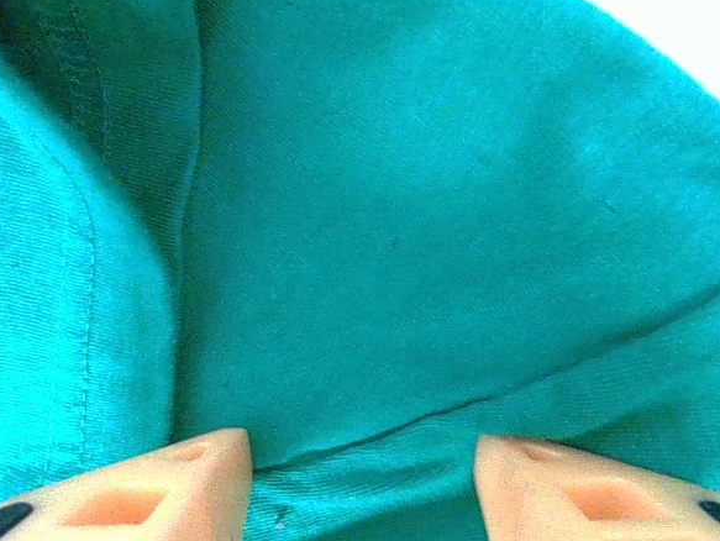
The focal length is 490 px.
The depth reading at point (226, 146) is 3.5 inches.
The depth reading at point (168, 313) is 3.5 inches.
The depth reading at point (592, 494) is 2.8 inches.
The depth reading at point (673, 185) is 3.2 inches.
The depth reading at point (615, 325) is 3.4 inches.
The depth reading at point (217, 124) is 3.5 inches.
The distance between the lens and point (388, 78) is 3.3 inches.
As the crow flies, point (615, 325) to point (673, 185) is 1.0 inches.
